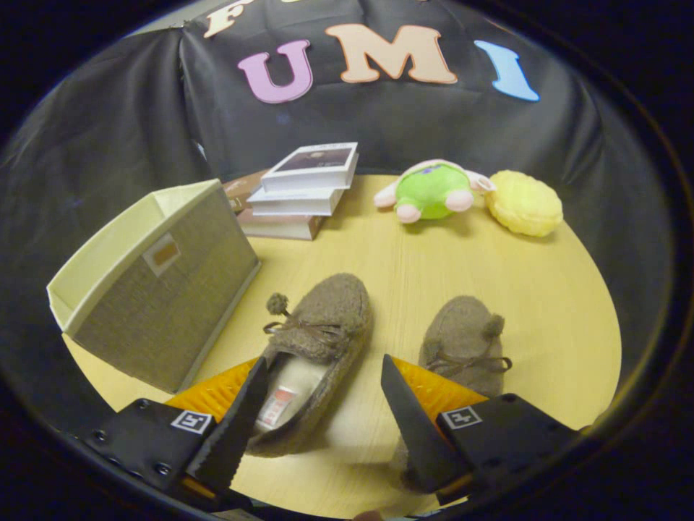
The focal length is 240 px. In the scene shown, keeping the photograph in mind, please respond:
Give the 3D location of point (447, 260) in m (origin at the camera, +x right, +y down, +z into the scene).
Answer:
(0.160, -0.001, 0.352)

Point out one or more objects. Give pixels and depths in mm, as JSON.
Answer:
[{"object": "storage box", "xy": [163, 282], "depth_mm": 193}, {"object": "round wooden table", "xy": [510, 289], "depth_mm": 291}]

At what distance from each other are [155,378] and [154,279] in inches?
5.28

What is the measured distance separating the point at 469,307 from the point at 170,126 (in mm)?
1153

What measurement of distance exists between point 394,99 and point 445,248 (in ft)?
1.99

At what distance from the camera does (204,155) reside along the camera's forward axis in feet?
2.78

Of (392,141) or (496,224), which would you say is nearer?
(496,224)

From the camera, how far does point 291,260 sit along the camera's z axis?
393mm

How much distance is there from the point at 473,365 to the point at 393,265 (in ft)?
0.72

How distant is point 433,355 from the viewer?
0.18 m

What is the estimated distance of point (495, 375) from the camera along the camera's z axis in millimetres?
149

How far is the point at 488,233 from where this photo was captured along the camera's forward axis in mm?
386

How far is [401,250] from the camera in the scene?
381 mm

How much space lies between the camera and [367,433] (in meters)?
0.18

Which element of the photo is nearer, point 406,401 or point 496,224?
point 406,401

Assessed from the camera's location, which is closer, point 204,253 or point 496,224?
point 204,253

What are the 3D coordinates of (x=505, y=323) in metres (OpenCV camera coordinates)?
(0.214, 0.092, 0.255)

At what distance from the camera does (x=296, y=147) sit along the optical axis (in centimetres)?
80.8
